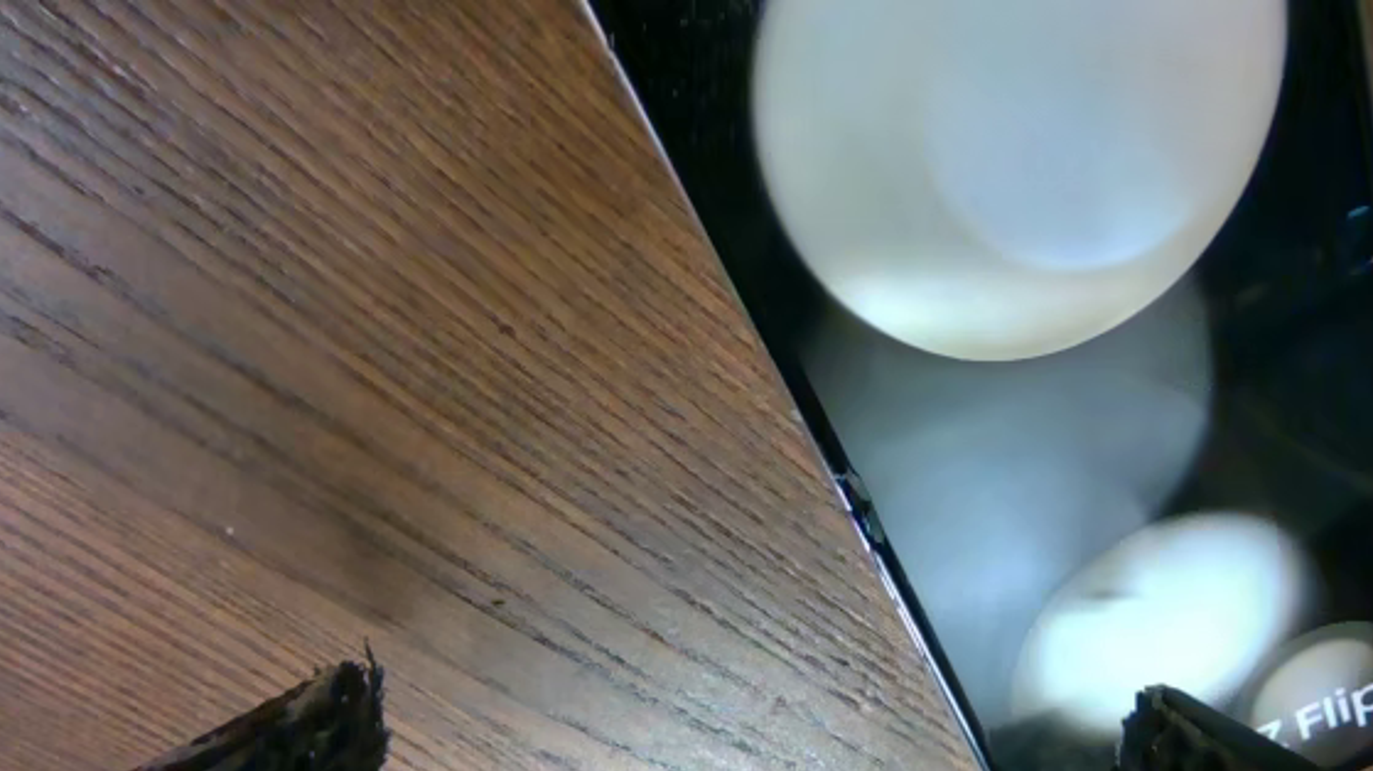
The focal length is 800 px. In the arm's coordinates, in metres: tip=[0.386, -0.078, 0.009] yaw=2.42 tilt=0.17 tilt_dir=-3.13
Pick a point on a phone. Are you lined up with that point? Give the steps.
Phone: at (1037, 195)
Spot straight below the gripper: (743, 633)
Gap right in the picture ≈ 0.032 m
Gap up in the picture ≈ 0.060 m
Picture right, in the arm's axes = (cos(yaw), sin(yaw)) = (cos(2.42), sin(2.42)) = (-0.751, 0.661)
Picture up, in the arm's axes = (-sin(yaw), cos(yaw)) = (-0.661, -0.751)
Move = gap right · picture right + gap up · picture up = 0.032 · (-0.751, 0.661) + 0.060 · (-0.661, -0.751) = (-0.064, -0.024) m
Goal = tip + move = (0.386, -0.078) + (-0.064, -0.024) = (0.322, -0.102) m
Distance to move = √((-0.064)² + (-0.024)²) = 0.068 m
Lined up (within 0.02 m)? 0.068 ≥ 0.02, so no
